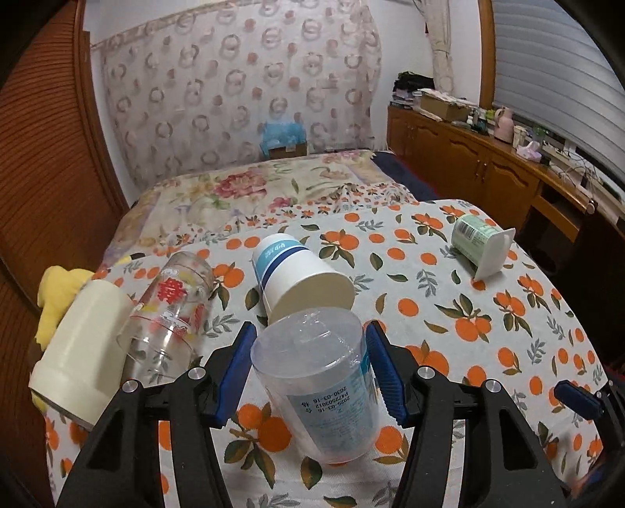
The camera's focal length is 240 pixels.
Which is the far one, point <447, 179> or point <418, 310>? -> Point <447, 179>.
Which is the far one, point <363, 242> or point <256, 124>? -> Point <256, 124>.
Which is the far one, point <198, 163> or point <505, 290>? -> Point <198, 163>.
